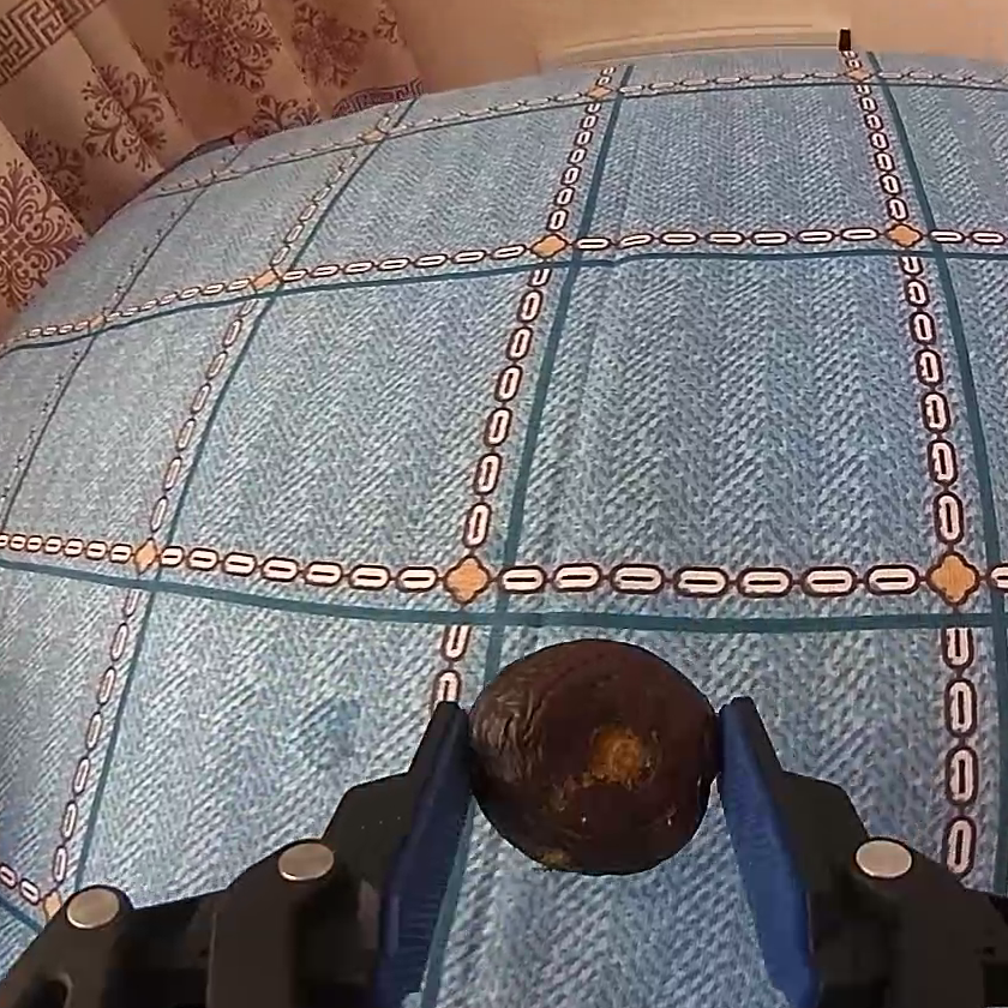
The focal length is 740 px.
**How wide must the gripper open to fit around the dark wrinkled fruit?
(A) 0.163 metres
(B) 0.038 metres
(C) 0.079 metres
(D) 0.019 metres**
B

